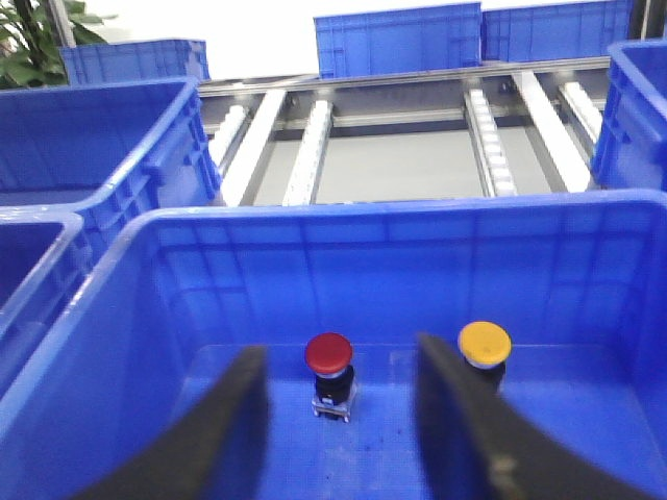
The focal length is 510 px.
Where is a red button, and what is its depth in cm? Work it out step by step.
Location: (327, 349)
Endpoints: (305, 353), (352, 353)
Span in the image = 352 - 305 = 47 px
True span ≈ 3.7 cm
Distance from the camera = focal length * true span / span in the image = 510 * 3.7 / 47 = 40.1 cm
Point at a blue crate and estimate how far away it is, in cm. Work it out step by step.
Location: (427, 39)
Endpoints: (318, 49), (478, 34)
Span in the image = sqrt((478 - 318)^2 + (49 - 34)^2) = 161 px
True span ≈ 41.4 cm
Distance from the camera = focal length * true span / span in the image = 510 * 41.4 / 161 = 131.1 cm
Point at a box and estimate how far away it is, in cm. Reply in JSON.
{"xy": [98, 63], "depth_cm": 172.9}
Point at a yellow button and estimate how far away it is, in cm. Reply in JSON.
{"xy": [485, 343], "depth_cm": 39.4}
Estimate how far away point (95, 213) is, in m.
0.465
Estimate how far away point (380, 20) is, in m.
1.334
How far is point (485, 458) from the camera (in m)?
0.069
